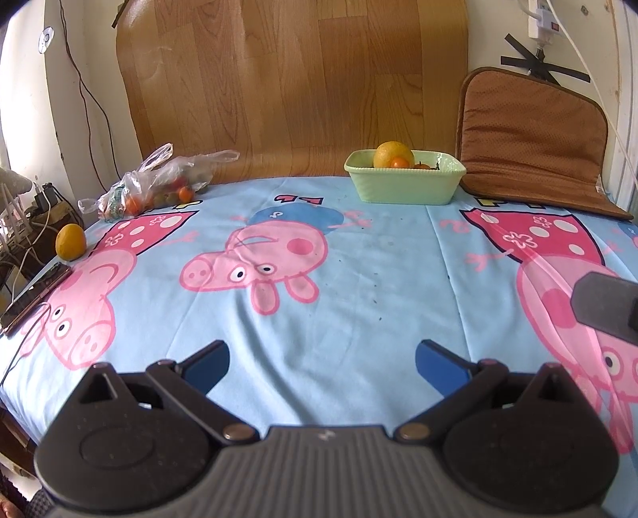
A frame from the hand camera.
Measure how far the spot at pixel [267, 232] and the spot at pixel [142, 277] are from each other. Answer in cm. Approximately 16.2 centimeters.
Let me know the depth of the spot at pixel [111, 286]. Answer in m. Looks like 0.289 meters.
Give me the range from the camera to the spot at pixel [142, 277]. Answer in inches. Close to 11.7 inches.
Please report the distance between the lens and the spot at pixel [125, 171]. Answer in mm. About 629 millimeters.
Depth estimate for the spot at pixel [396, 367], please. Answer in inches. About 7.3 inches.
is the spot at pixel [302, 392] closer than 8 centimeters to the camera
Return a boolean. false
